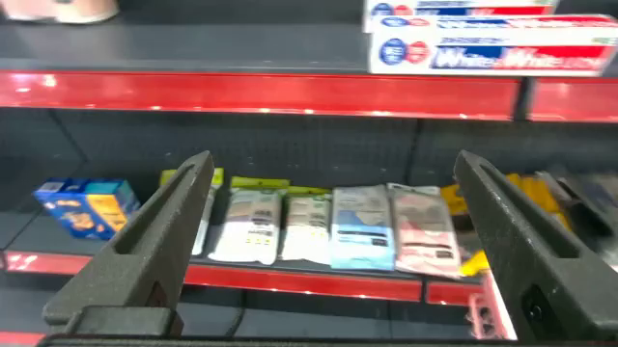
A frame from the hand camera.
depth at pixel (x=238, y=222): 68 cm
true distance pixel (x=569, y=131) to pixel (x=71, y=189): 104 cm
line length pixel (x=238, y=222) to pixel (x=362, y=135): 35 cm
